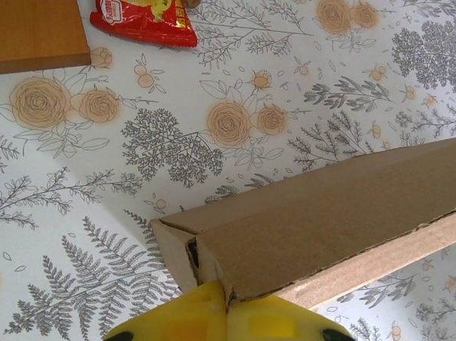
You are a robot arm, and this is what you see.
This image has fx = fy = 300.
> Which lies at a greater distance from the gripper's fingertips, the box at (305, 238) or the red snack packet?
The red snack packet
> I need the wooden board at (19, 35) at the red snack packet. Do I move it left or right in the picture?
Right
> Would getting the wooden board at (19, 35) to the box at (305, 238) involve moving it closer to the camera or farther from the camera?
Closer
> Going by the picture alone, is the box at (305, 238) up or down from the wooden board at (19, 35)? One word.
Down
